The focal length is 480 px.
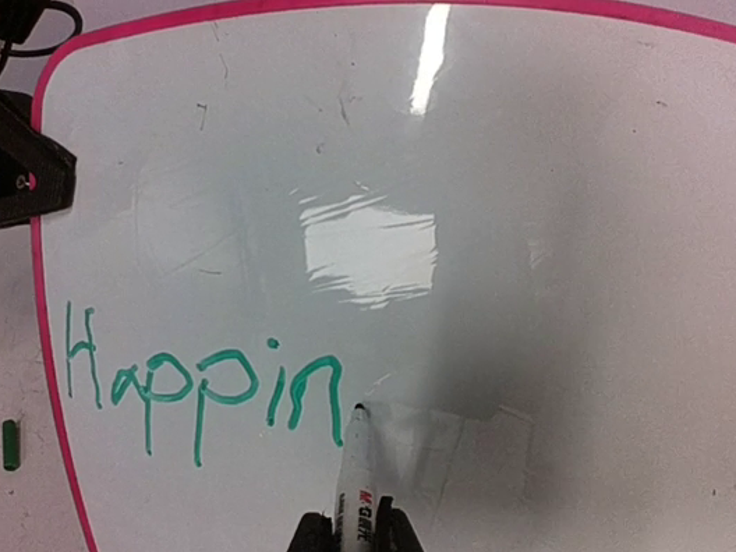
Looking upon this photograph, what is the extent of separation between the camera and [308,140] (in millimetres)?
137

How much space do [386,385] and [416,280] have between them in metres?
0.034

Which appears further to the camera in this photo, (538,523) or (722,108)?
(538,523)

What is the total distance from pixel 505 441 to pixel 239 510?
0.339ft

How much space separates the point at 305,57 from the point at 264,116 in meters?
0.022

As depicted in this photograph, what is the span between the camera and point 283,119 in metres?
0.137

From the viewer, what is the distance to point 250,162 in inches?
5.58

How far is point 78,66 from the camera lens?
5.79 inches

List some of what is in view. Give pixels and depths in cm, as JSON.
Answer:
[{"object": "whiteboard", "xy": [556, 179], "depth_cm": 12.6}, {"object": "marker", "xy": [360, 485], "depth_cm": 9.8}]

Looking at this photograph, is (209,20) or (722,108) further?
(209,20)

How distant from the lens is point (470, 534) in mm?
148

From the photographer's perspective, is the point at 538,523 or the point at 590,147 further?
the point at 538,523

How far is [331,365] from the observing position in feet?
0.485

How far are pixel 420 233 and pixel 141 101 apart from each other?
0.104 meters

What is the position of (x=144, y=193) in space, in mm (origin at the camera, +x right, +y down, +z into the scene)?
(-76, -29, 150)

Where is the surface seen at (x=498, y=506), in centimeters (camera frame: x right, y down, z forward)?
(4.4, 7.7, 14.5)

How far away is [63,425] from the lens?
17.7 cm

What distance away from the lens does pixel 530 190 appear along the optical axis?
12.8 centimetres
